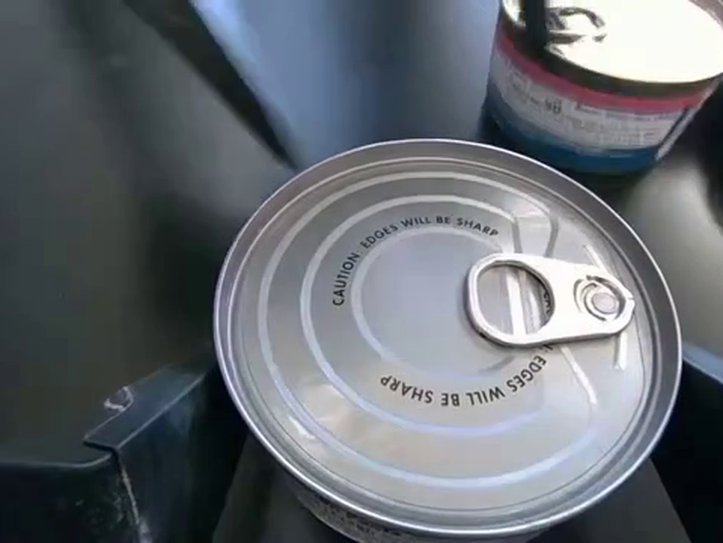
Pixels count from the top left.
Is the silver-lidded can at x=448, y=340 nearer than 5 in to the camera or not? Yes.
Check if the spot at pixel x=607, y=261 is closer to camera than the spot at pixel x=708, y=138. Yes.
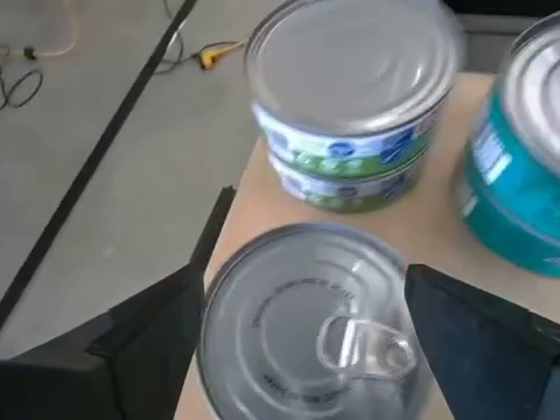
Is the spot at pixel x=455, y=139 nearer than 5.5 in to the camera or not? No.
Check if the spot at pixel x=144, y=39 is closer to camera than the spot at pixel x=60, y=223. No.
